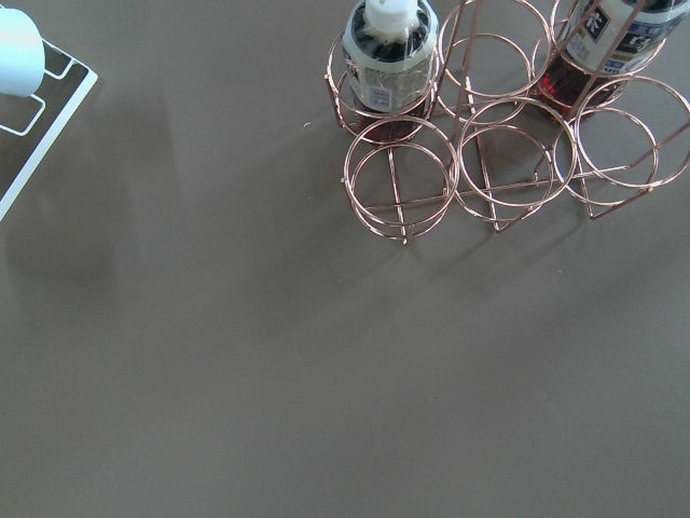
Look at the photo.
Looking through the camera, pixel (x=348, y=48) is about 0.33 m away.
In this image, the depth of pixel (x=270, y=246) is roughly 0.50 m.
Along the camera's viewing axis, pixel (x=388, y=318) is 0.48 m out.
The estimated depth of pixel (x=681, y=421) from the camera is 0.44 m.
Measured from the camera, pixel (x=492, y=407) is 0.46 m away.
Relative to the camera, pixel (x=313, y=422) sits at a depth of 0.47 m.
